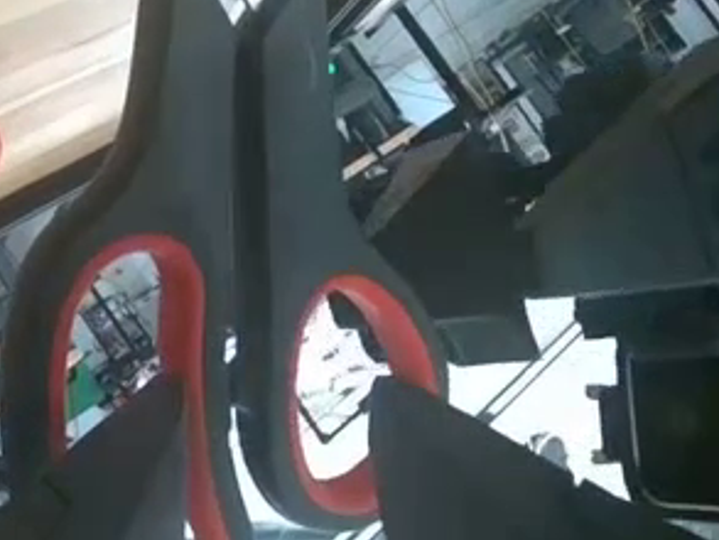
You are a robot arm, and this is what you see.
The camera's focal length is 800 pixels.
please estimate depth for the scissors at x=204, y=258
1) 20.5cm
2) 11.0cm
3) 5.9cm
2)
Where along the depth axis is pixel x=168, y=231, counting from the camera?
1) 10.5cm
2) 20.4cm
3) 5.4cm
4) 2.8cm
1)
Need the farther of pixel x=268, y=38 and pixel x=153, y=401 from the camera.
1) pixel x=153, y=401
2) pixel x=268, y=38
2)
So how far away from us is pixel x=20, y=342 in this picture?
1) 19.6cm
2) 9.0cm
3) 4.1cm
2)
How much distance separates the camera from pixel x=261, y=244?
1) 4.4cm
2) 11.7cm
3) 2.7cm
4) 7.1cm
2)
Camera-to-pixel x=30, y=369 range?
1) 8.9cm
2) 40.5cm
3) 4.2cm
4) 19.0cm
1)
